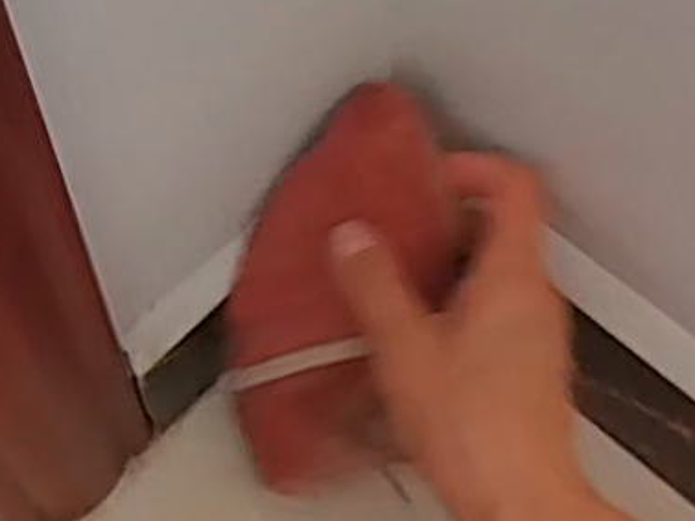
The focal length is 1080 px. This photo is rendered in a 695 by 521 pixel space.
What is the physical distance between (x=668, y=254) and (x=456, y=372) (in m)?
0.108

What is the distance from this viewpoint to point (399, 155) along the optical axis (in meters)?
0.374

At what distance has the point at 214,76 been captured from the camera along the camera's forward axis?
14.47 inches

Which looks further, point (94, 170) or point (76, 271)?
point (94, 170)

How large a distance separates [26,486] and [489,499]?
174mm

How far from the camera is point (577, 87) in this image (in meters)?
0.376

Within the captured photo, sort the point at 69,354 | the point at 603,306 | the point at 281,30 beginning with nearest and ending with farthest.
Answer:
1. the point at 69,354
2. the point at 281,30
3. the point at 603,306

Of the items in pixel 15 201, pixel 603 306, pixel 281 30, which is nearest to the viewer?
pixel 15 201

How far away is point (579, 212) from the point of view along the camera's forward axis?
398 mm

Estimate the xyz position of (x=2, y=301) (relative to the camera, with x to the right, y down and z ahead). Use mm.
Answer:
(-89, 10, 283)

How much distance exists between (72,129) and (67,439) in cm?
11.3

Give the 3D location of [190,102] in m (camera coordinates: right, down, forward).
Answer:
(-0.053, -0.054, 0.368)

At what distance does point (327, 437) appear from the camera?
39.9 centimetres

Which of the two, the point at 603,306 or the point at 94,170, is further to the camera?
the point at 603,306

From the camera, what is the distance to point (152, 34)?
35.3 cm

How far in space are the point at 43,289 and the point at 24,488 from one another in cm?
13.1

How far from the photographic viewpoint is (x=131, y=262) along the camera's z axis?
38.4 cm

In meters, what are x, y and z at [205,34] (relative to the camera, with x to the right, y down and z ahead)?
(-0.047, -0.075, 0.360)

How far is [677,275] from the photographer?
396 mm

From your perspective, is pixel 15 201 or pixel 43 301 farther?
pixel 43 301

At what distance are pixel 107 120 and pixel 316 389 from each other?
0.118m

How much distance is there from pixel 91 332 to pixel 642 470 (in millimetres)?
265

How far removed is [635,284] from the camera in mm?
403
